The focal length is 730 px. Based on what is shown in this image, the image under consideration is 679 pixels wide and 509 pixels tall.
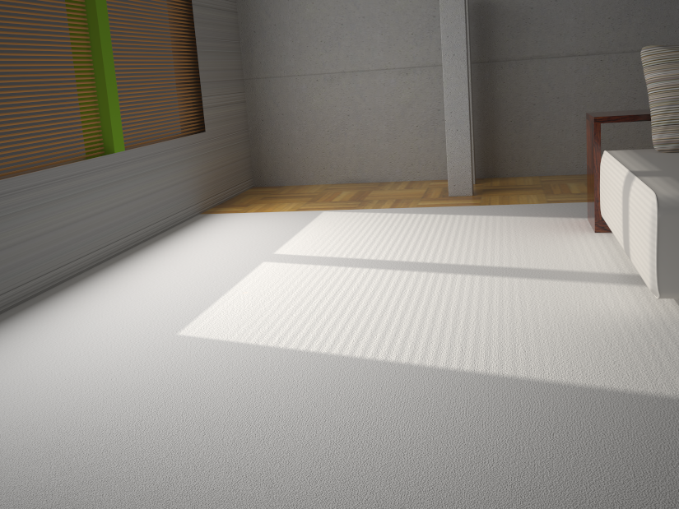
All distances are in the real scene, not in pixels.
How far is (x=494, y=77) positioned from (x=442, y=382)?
15.5 feet

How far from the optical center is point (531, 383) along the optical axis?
8.18 ft

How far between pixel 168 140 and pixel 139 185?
1.04m

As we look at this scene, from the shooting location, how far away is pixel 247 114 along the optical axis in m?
7.25

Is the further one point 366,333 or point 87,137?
point 87,137

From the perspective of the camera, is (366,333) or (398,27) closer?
(366,333)

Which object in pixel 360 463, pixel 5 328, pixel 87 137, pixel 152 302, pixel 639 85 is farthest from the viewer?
pixel 639 85

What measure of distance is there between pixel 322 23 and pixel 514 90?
76.2 inches

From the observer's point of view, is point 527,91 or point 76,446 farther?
point 527,91

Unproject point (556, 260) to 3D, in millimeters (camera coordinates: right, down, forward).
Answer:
(1181, 31, 3944)

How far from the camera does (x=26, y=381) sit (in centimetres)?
286

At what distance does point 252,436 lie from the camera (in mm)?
2291

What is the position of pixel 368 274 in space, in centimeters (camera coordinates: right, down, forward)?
(16, 11, 396)

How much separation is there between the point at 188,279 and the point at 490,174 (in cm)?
369

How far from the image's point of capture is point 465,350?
2816 millimetres

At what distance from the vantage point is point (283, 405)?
2479 mm

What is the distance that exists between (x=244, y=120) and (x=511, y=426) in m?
5.48

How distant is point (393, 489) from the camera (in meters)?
1.95

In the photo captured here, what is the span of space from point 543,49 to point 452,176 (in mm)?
1597

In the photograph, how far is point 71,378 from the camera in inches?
112

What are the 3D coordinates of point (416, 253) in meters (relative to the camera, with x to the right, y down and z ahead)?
(0.46, -0.01, 4.31)

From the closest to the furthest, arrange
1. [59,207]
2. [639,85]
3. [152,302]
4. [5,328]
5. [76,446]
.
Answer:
[76,446], [5,328], [152,302], [59,207], [639,85]

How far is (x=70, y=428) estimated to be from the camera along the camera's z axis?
244cm
